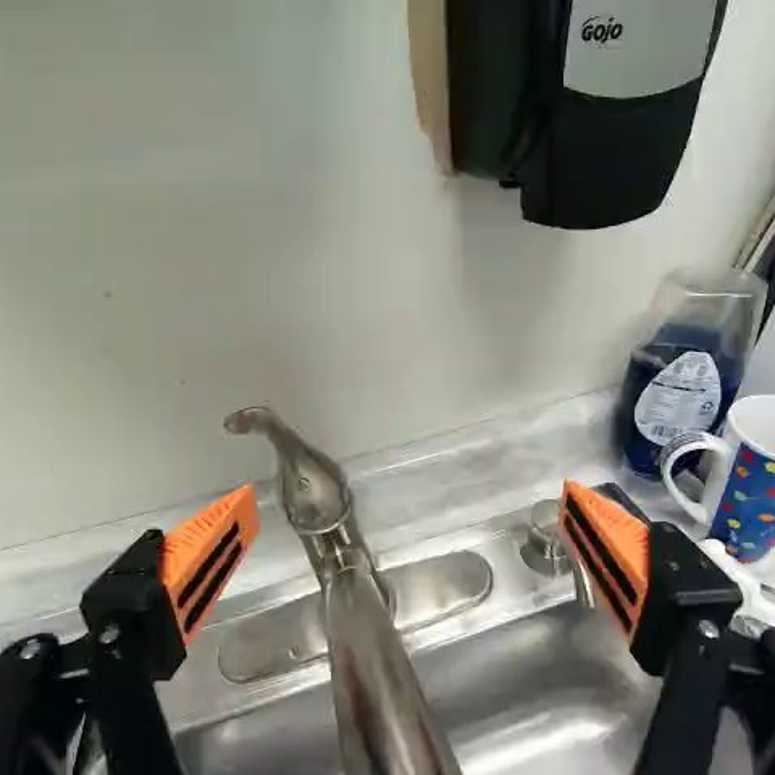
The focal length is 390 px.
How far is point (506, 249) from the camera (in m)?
0.314
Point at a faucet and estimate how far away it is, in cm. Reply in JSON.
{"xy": [391, 735], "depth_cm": 13.3}
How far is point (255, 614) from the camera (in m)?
0.373
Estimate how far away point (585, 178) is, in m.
0.200
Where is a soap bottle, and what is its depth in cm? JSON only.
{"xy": [688, 359], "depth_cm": 32.8}
